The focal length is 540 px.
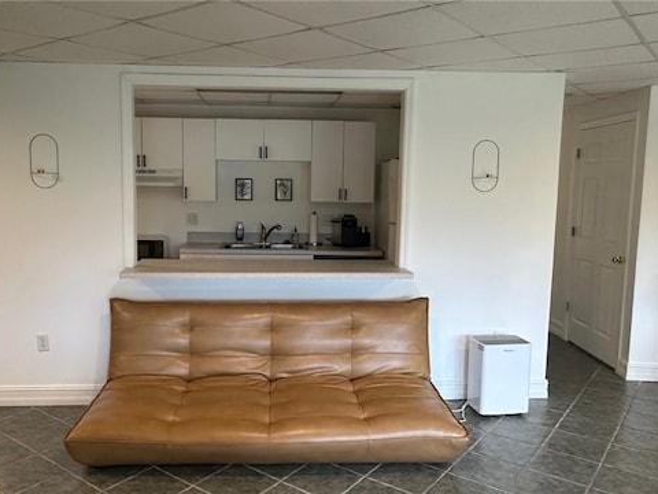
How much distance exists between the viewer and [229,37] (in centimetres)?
276

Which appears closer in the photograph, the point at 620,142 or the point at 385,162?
the point at 620,142

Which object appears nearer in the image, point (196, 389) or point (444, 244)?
point (196, 389)

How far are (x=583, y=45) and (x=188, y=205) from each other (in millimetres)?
3871

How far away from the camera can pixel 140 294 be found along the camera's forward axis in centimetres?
355

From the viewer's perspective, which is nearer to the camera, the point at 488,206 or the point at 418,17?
the point at 418,17

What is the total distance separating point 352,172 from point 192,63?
2.37 m

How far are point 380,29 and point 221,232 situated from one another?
3430 mm

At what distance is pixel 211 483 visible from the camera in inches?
104

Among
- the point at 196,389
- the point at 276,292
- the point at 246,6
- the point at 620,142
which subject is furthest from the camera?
the point at 620,142

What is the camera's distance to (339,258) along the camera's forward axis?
512 cm

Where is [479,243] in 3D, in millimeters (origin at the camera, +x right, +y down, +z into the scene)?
(1025, -24, 3786)

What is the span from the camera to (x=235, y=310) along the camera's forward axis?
3.32 metres

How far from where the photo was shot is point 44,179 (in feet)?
11.1

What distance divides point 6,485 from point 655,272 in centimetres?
452

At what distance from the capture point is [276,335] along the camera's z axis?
10.9ft

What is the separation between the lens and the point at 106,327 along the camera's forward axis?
353 cm

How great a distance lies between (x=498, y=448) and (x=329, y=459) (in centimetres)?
106

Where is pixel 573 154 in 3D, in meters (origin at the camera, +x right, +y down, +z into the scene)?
(2.29, -0.87, 5.25)

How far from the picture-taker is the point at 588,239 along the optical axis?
5.03 meters

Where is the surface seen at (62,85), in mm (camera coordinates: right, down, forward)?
(-1707, -1032, 3333)

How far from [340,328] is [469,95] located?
5.80 feet

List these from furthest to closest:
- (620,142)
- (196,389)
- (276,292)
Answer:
(620,142), (276,292), (196,389)
